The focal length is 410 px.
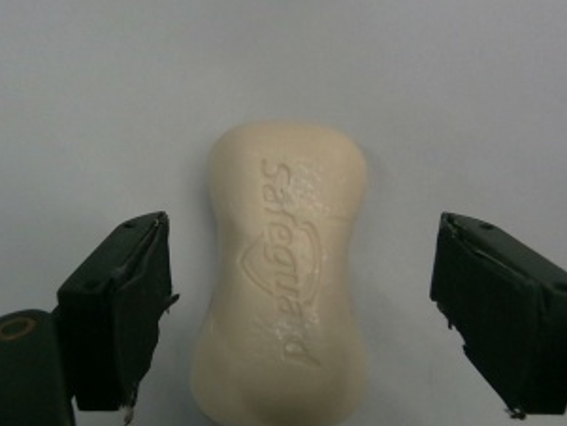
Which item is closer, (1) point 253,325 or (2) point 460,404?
(1) point 253,325

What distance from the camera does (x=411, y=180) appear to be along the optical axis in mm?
155

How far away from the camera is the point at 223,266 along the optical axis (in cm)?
11.5

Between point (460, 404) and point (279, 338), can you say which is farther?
point (460, 404)

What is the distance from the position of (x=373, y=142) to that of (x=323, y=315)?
3.00 inches

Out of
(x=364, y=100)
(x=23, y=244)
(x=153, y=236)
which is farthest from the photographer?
(x=364, y=100)

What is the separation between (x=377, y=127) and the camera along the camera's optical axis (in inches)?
6.25

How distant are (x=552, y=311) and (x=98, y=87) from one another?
156mm

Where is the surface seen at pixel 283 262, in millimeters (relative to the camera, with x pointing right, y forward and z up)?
(0, 111, -14)

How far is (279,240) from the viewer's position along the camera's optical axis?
0.113 m

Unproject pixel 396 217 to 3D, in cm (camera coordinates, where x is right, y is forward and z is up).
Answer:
(4.1, 15.2, -0.2)

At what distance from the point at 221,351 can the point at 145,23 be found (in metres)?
0.130

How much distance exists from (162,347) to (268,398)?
4.8 cm

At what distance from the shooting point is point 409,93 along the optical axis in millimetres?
163

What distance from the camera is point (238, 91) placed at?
0.157 m

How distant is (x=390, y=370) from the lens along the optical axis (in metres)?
0.140

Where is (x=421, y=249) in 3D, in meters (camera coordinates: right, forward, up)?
(0.050, 0.150, -0.013)

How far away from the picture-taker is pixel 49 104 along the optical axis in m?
0.150

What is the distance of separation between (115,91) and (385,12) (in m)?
0.113

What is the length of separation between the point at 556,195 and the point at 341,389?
115mm

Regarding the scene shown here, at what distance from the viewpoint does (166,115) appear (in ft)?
0.503

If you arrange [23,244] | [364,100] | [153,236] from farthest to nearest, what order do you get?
[364,100]
[23,244]
[153,236]
